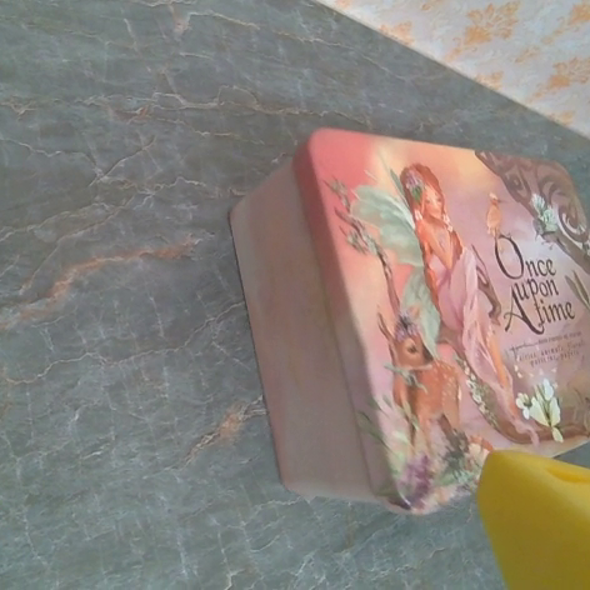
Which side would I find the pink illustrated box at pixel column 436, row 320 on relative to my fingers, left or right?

Easy: right.

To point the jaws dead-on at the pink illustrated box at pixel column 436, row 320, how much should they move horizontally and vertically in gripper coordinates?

The gripper should go 9.9 centimeters to the right and 4.4 centimeters down.

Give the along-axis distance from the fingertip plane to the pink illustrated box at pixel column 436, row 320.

Roughly 14.0 centimeters ahead of the tips.

